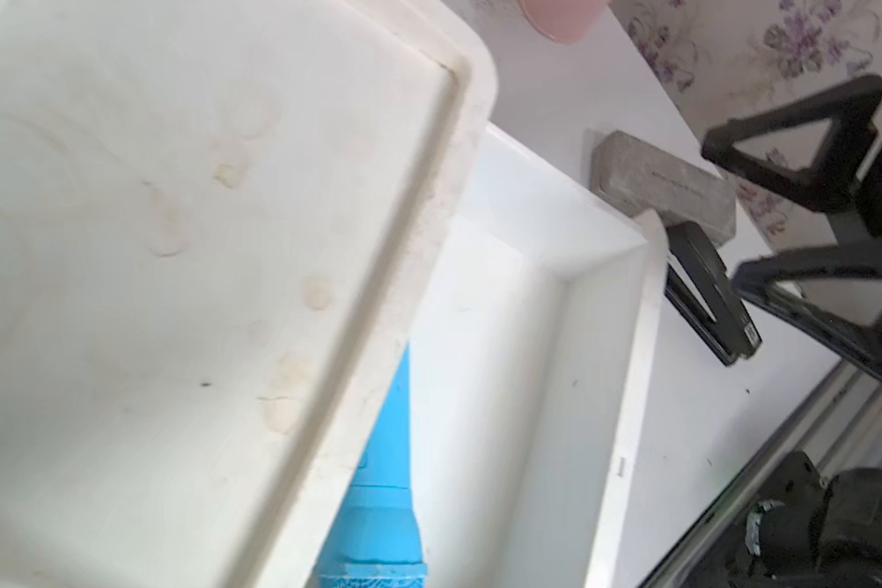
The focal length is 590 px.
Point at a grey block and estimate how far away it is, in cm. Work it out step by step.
Pixel: (640, 177)
Opposite edges: (592, 158), (735, 223)
Apparent span = √((735 − 592)² + (223 − 158)²) = 157 px
Physical span ≈ 17.1 cm
Depth = focal length × physical span / apparent span = 590 × 17.1 / 157 = 64.3 cm
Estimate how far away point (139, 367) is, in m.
0.197
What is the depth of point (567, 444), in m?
0.312
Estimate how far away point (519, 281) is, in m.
0.357
